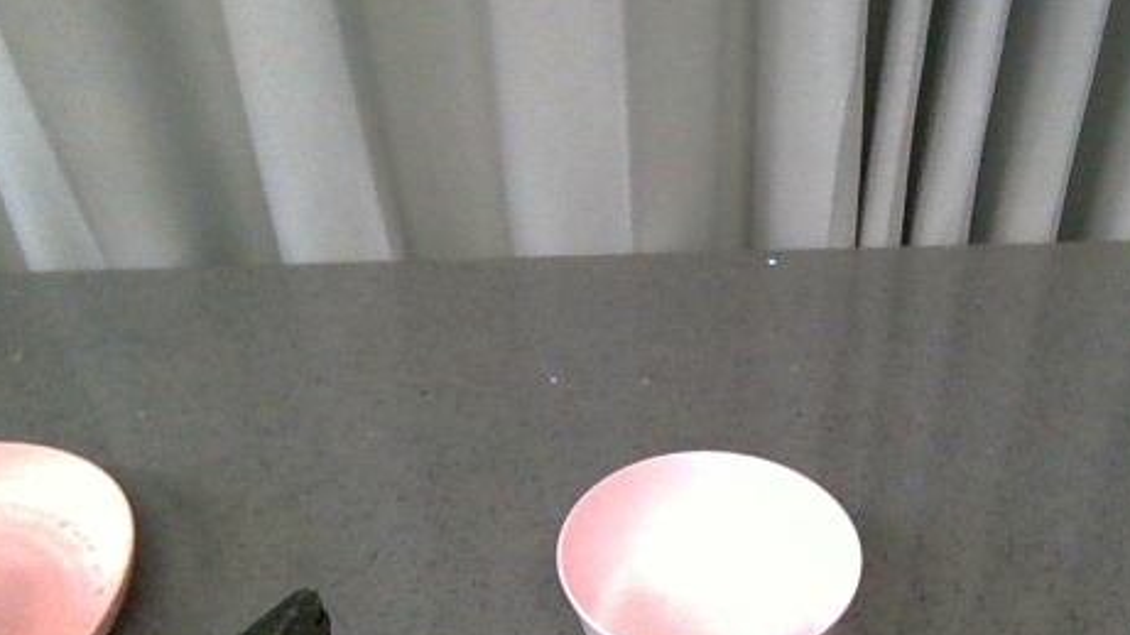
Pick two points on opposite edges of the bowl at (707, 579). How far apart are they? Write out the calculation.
Real size ≈ 11.7 cm
Edges: (562, 583), (859, 583)
Size in the image = 859 - 562 = 297 px
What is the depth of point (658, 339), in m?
0.621
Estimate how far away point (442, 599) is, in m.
0.421
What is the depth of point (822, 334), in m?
0.623
